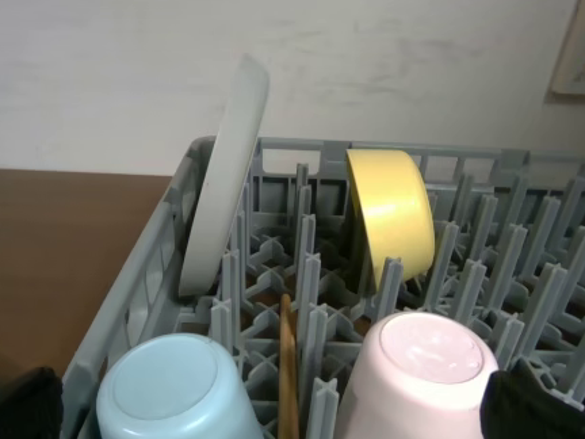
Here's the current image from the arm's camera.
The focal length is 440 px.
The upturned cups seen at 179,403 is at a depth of 17.0 cm.
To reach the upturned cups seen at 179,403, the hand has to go left.
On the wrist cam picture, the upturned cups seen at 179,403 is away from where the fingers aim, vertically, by 6.0 cm down.
